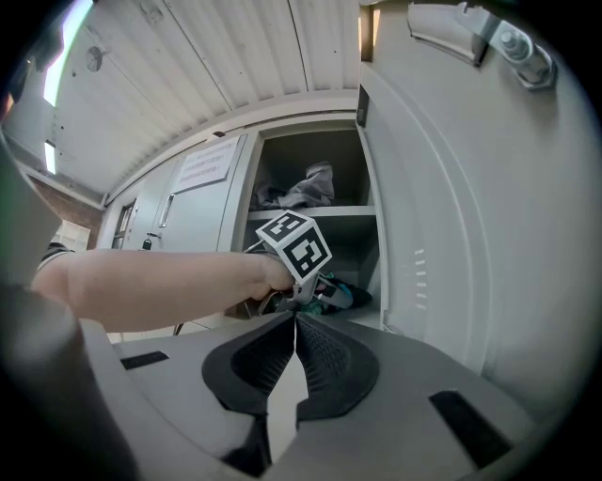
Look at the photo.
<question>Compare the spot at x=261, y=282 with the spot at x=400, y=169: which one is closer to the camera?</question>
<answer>Closer: the spot at x=400, y=169</answer>
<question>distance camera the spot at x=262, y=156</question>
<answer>About 36.8 cm.</answer>
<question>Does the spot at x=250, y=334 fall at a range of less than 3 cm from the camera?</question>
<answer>No.</answer>
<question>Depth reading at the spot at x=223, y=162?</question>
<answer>It's about 30.2 cm away.</answer>
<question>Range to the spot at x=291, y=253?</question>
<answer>That's 17.8 cm.</answer>
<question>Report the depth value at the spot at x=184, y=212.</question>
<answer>Roughly 28.6 cm.</answer>
